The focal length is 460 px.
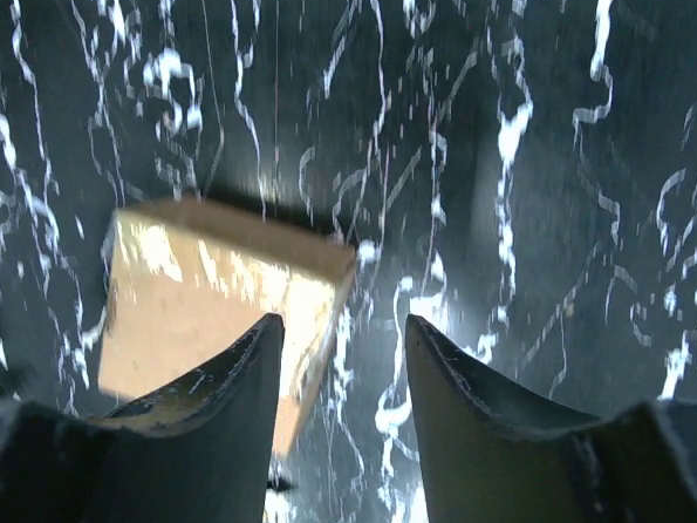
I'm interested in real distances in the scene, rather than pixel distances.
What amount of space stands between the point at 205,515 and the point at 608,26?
0.256 metres

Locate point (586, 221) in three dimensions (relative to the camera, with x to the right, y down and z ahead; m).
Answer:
(0.126, -0.021, 0.241)

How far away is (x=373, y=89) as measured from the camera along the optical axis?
242 millimetres

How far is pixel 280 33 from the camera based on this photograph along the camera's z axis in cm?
24.2

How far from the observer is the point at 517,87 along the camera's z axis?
230mm

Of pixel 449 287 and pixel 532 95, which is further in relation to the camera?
pixel 449 287

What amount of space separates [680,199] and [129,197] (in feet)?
1.011

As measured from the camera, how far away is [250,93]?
0.830 feet

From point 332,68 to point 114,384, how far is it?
205mm

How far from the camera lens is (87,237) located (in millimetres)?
294

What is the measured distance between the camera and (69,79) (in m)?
0.268

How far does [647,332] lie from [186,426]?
26.6 centimetres

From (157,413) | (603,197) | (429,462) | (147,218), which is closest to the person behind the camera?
(157,413)

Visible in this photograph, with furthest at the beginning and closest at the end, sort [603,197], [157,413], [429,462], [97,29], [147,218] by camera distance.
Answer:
[97,29], [603,197], [147,218], [429,462], [157,413]

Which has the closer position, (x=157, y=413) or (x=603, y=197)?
(x=157, y=413)

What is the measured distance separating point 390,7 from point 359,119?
0.056m

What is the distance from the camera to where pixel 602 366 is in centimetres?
26.1

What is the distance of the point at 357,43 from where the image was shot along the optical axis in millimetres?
238

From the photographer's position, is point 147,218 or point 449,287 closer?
point 147,218

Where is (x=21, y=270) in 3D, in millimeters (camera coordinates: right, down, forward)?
(-222, 6, 309)

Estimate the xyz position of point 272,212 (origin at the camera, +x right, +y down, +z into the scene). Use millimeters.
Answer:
(-44, -28, 269)

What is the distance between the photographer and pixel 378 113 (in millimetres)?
245

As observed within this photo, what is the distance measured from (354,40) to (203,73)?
86 mm
